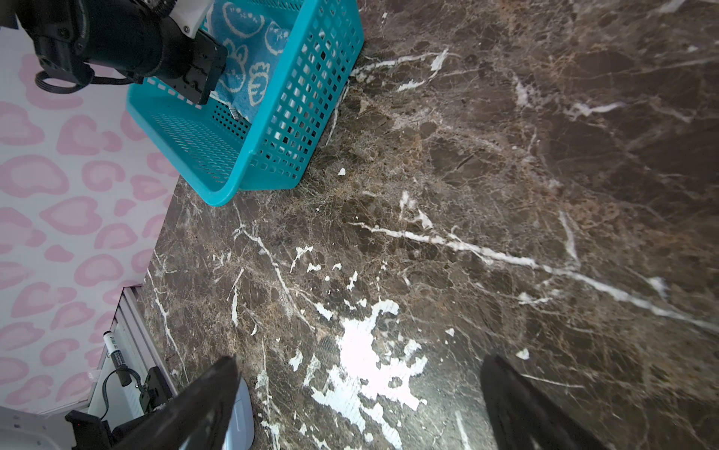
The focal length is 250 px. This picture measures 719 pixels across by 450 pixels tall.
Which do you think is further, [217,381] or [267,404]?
[267,404]

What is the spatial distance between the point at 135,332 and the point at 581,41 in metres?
0.78

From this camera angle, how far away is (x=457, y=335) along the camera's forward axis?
8.35 inches

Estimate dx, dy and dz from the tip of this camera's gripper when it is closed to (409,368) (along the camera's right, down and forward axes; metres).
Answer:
(0.048, 0.070, 0.135)

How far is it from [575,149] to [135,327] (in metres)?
0.75

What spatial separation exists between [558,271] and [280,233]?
29.1 cm

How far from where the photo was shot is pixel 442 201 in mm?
231

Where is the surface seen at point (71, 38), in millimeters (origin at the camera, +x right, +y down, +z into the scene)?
(-204, -125, 179)

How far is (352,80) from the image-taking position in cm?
30.2

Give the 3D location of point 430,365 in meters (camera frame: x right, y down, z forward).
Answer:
(0.063, 0.114, 0.220)

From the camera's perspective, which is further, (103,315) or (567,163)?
(103,315)

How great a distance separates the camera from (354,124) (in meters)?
0.29

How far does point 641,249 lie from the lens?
0.16 metres

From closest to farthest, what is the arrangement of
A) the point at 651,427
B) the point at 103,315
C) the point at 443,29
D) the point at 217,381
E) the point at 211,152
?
the point at 217,381, the point at 651,427, the point at 443,29, the point at 211,152, the point at 103,315

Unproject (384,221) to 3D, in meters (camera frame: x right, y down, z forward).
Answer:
(0.027, -0.004, 0.259)

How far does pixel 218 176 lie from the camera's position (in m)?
0.28

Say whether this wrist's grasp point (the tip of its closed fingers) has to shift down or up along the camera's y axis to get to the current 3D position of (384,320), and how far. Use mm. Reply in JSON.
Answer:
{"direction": "down", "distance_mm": 36}

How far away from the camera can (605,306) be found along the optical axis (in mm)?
168

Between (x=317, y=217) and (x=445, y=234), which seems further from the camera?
(x=317, y=217)

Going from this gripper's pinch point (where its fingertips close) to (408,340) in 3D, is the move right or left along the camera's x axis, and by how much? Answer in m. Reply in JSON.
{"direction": "right", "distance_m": 0.047}

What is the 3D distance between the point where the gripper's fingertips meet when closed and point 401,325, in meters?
0.15

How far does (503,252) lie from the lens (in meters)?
0.20

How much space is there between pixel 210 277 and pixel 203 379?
37.6 cm

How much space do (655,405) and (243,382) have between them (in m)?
0.39

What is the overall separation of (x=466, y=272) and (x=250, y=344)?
11.43 inches

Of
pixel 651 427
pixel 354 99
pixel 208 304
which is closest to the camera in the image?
pixel 651 427

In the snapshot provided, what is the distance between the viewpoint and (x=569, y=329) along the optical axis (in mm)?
176
